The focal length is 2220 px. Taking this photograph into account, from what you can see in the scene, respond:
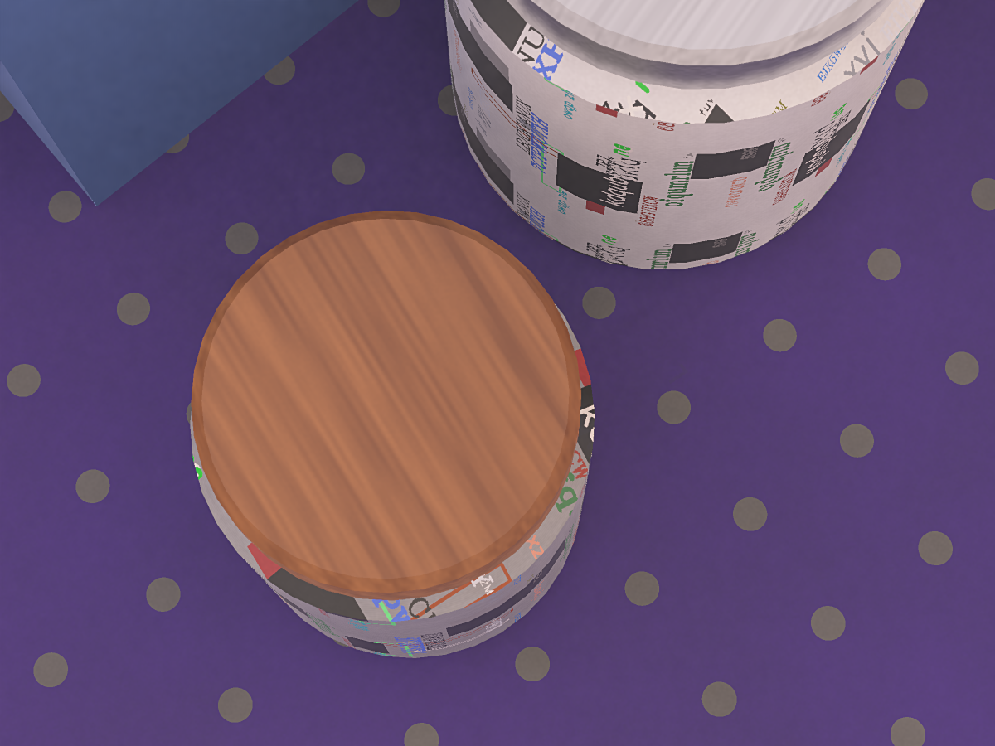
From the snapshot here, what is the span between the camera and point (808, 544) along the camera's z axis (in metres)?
0.453

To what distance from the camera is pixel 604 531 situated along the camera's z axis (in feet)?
1.490

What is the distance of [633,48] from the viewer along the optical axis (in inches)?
13.79

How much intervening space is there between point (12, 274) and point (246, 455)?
129 mm

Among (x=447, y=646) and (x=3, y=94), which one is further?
(x=3, y=94)

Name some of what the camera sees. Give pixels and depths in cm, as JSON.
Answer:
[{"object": "jar", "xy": [395, 431], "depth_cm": 35.9}]

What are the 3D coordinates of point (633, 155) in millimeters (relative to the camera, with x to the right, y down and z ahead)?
(24, -38, 388)

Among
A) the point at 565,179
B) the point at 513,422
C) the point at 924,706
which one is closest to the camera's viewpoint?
the point at 513,422

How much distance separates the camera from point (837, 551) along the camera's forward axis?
17.82 inches

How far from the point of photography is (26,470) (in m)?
0.458

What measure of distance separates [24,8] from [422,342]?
89 millimetres

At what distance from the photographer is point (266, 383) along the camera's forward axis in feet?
1.183

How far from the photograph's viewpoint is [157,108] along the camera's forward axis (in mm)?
449

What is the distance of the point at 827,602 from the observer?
45.1 centimetres

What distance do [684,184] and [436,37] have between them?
0.097 m

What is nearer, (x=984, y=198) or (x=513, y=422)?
(x=513, y=422)

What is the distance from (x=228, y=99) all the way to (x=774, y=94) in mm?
149

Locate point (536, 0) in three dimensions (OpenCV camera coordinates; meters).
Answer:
(0.006, -0.059, 0.352)
